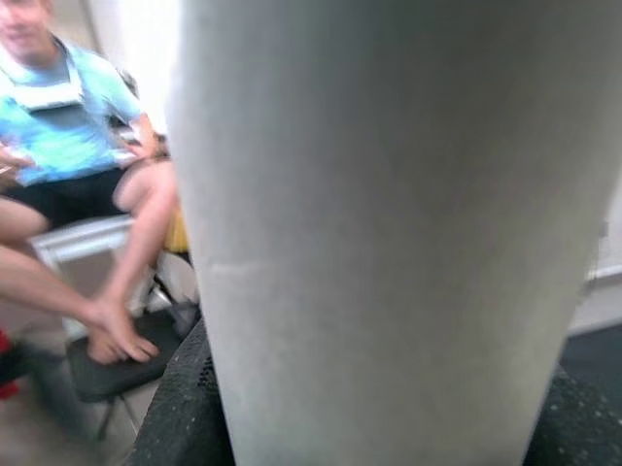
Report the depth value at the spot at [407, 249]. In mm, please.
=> 49 millimeters
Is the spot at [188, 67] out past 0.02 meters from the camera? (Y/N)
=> Y
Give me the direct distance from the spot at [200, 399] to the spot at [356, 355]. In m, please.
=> 0.027 meters
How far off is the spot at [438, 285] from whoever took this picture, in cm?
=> 5.1 centimeters
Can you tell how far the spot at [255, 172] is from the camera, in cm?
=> 4.9 centimeters
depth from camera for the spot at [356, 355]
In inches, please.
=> 2.2 inches
